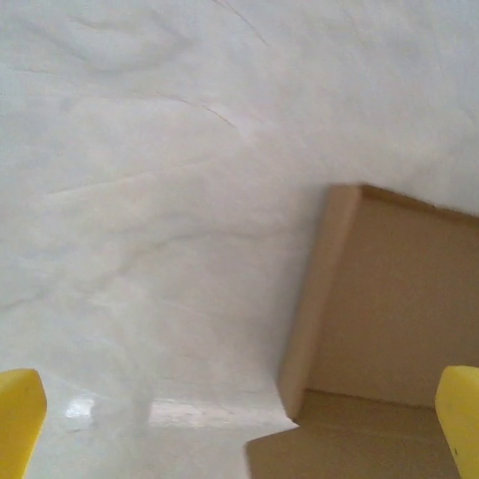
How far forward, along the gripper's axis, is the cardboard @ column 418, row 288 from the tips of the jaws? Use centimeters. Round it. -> 16 cm
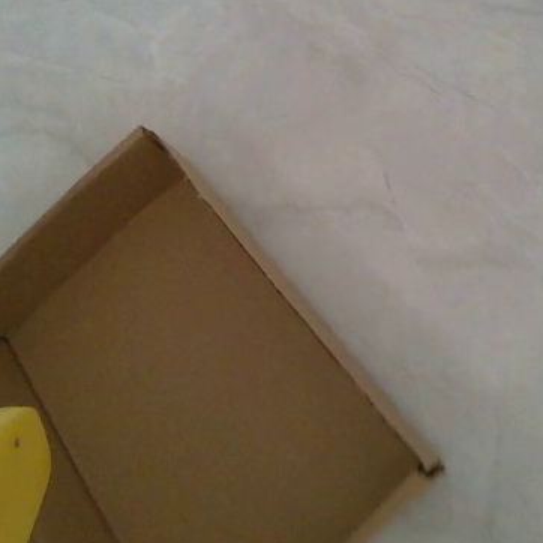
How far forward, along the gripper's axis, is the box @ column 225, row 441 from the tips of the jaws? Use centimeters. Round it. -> 13 cm
